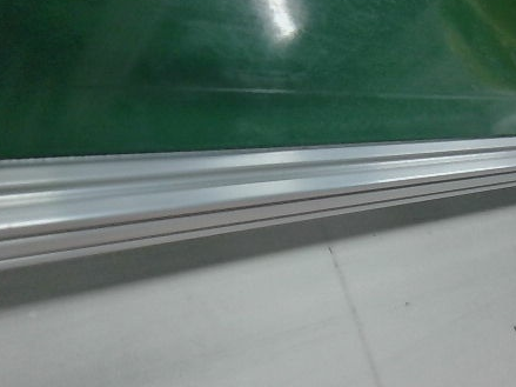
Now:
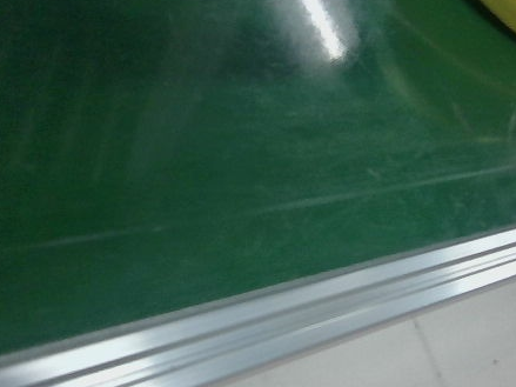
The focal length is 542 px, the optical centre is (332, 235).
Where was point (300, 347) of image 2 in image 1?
[203, 204]
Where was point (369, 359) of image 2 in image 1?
[289, 290]
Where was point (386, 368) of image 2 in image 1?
[304, 300]
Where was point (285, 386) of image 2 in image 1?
[207, 306]
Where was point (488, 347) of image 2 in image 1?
[401, 291]
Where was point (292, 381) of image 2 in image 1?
[214, 303]
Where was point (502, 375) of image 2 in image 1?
[413, 316]
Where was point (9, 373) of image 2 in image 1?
out of view
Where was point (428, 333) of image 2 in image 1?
[346, 273]
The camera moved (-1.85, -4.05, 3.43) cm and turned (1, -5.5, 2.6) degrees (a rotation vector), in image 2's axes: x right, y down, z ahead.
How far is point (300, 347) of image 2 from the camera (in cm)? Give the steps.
Same point in image 1: (203, 204)
Lens distortion: small
Without the rotation = (203, 204) rotated by (-1, 5.5, -2.6) degrees = (256, 219)
Shift in y = 219 − 347 = -128 px
Pixels from centre = 219 − 235 = -16 px
Depth = (focal length × move down − pixels from centre × move ahead) ÷ shift = (542 × (-4.05) − (-16) × 3.43) ÷ (-128) = (-2195.1 − (-54.88)) ÷ (-128) = -2140.22 ÷ (-128) = 16.7 cm
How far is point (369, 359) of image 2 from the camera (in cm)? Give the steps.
Same point in image 1: (289, 290)
Lens distortion: small
Without the rotation = (289, 290) rotated by (-1, 5.5, -2.6) degrees = (344, 300)
Shift in y = 300 − 359 = -59 px
Pixels from centre = 300 − 235 = 65 px
Depth = (focal length × move down − pixels from centre × move ahead) ÷ shift = (542 × (-4.05) − 65 × 3.43) ÷ (-59) = (-2195.1 − 222.95) ÷ (-59) = -2418.05 ÷ (-59) = 41.0 cm
